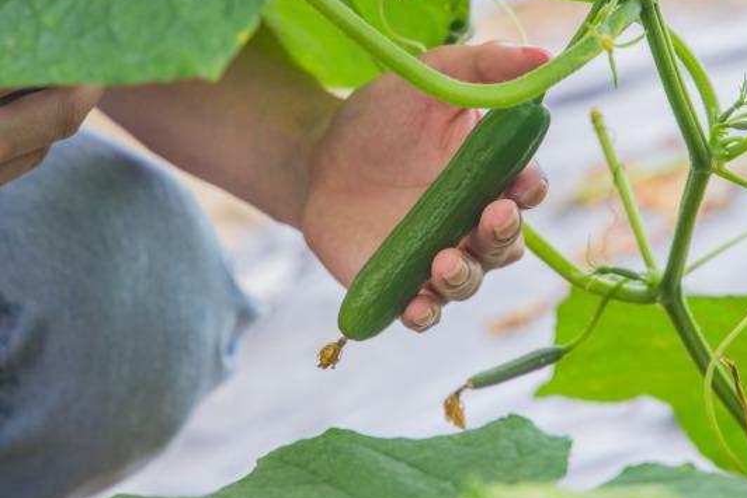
Tell me: the spot at pixel (x=56, y=216) or the thick stem at (x=435, y=76), which is nearer the camera? Answer in a sentence.

In the depth comparison of the spot at pixel (x=56, y=216) and the thick stem at (x=435, y=76), the closer one is the thick stem at (x=435, y=76).

The spot at pixel (x=62, y=279) — depth? Answer in a sentence.

The spot at pixel (x=62, y=279) has a depth from the camera of 4.9ft.

Any idea how far the spot at pixel (x=62, y=279) is from the thick stem at (x=435, y=76)? Reply in plain English.

Straight-line distance, the spot at pixel (x=62, y=279) to the thick stem at (x=435, y=76): 1.6ft.

